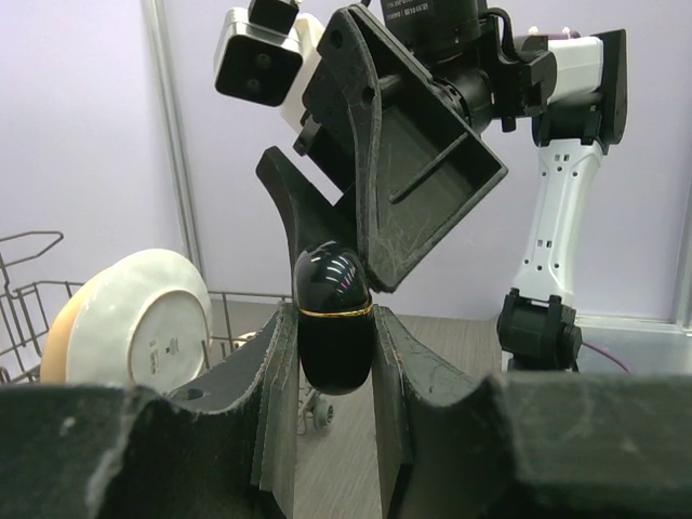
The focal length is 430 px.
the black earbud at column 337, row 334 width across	0.022 meters.
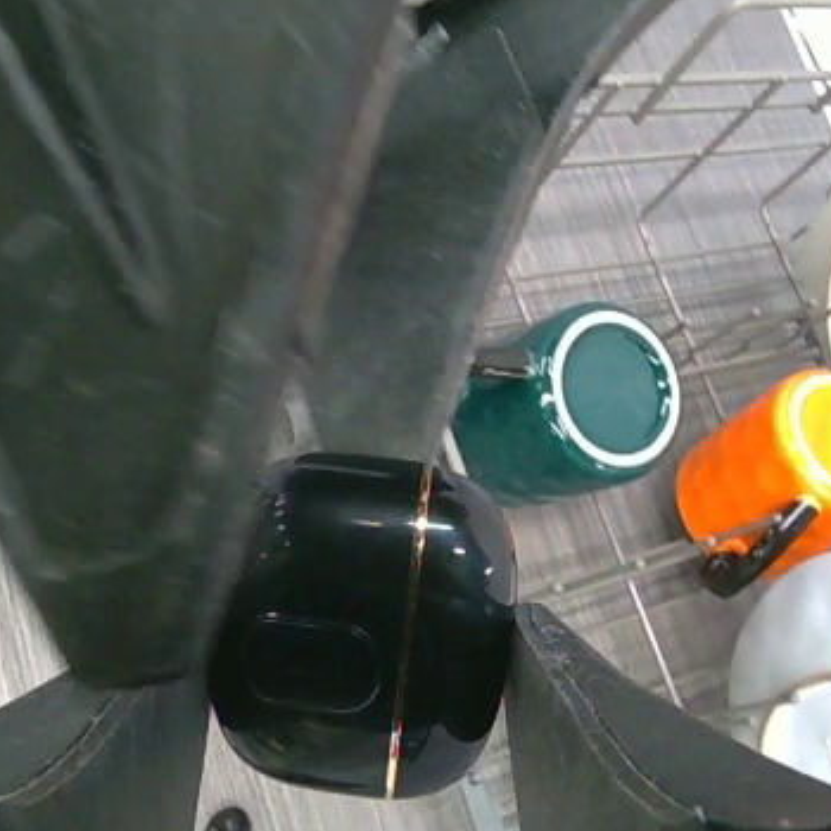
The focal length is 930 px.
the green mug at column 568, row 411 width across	0.105 meters.
